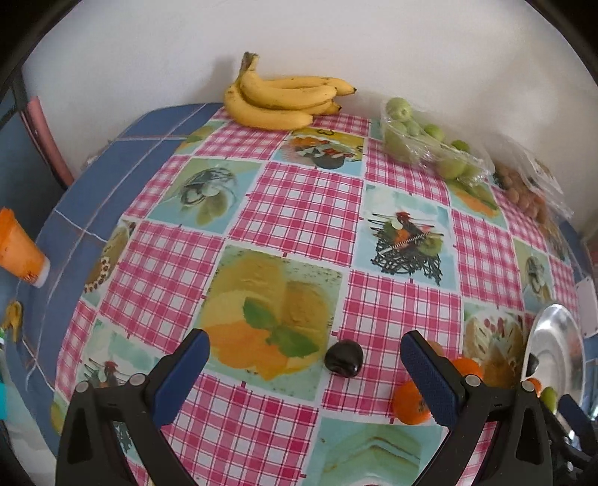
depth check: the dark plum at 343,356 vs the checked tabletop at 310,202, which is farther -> the checked tabletop
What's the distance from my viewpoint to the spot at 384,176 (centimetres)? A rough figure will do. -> Somewhere near 27 cm.
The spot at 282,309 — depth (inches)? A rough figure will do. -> Looks like 7 in.
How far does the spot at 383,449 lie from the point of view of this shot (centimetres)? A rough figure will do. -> Approximately 13 cm.
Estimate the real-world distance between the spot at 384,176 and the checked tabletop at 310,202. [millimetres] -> My estimate is 110 mm.
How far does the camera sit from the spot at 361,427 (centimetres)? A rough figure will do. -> I'd estimate 14 cm.
